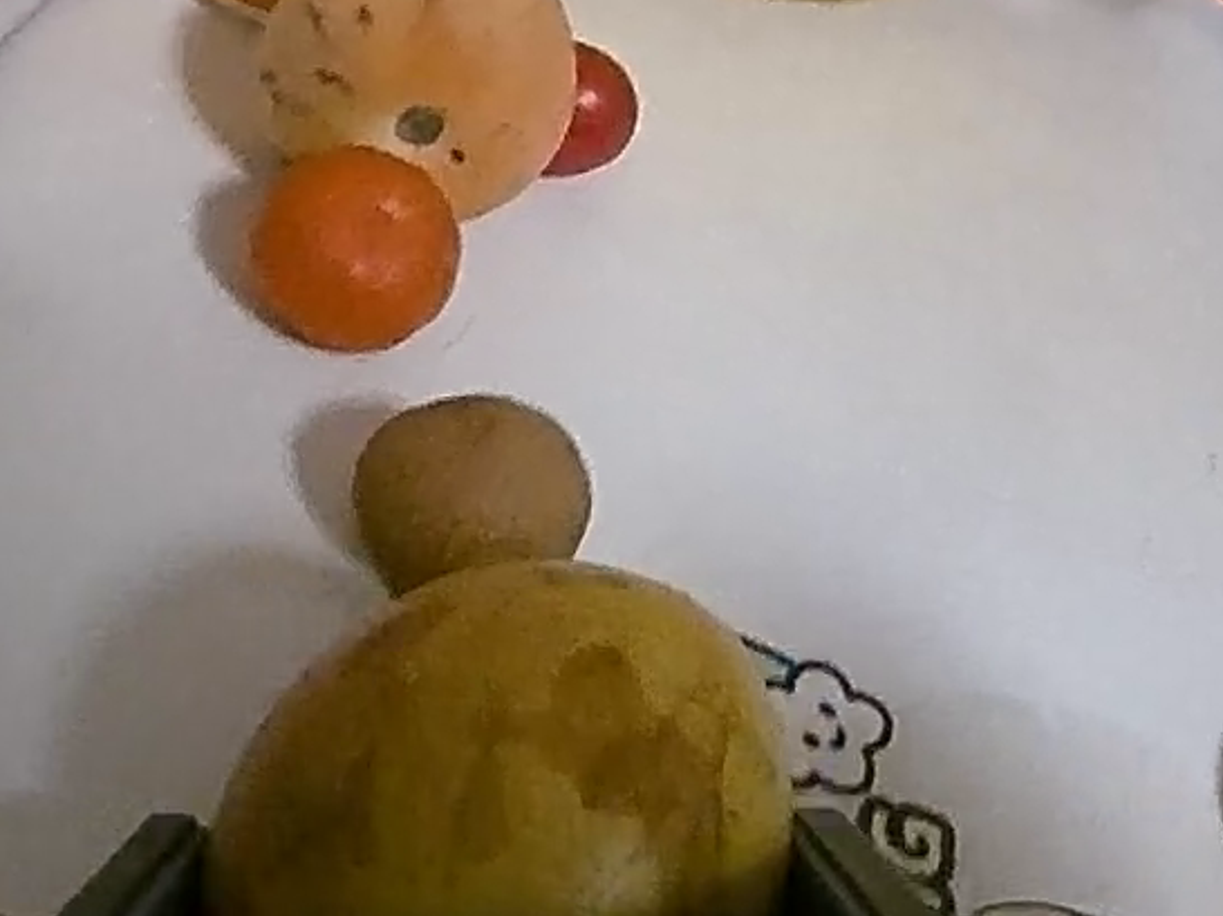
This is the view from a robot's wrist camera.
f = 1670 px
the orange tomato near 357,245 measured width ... 2.9 centimetres
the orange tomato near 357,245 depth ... 23.2 centimetres
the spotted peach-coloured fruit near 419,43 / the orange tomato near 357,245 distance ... 3.2 centimetres
